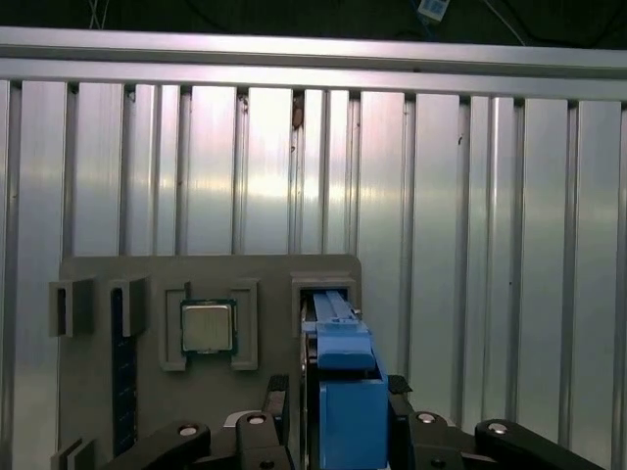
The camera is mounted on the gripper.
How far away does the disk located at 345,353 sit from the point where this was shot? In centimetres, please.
Roughly 11.6 cm.
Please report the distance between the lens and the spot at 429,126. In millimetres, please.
Roughly 279 mm.
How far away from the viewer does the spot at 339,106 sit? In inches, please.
Roughly 10.9 in.
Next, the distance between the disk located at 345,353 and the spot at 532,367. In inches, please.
Roughly 9.0 in.
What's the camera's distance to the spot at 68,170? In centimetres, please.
Roughly 27.5 cm.
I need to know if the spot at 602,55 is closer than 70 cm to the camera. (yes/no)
Yes.
